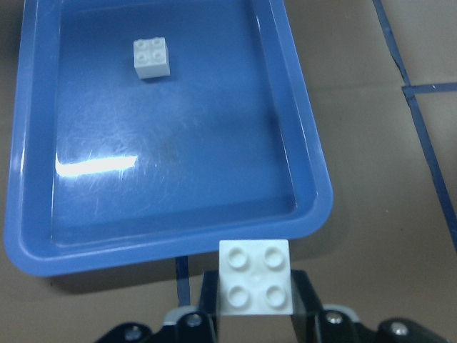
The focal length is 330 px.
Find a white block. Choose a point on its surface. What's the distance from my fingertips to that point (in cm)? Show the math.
Where the fingertips would meet: pixel (255, 293), depth ≈ 16.0 cm
White block: pixel (254, 267), depth ≈ 14.5 cm
Forward = object depth − fingertip depth = 14.5 − 16.0 = -1.5 cm
Right of the fingertips ≈ -0.1 cm
Down from the fingertips ≈ -1.7 cm
Straight-line distance = √(forward² + right² + down²) = √((-1.5)² + (-0.1)² + (-1.7)²) = 2.3 cm
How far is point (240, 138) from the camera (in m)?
0.317
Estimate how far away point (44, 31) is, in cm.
34.5
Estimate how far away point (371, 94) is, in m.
0.335
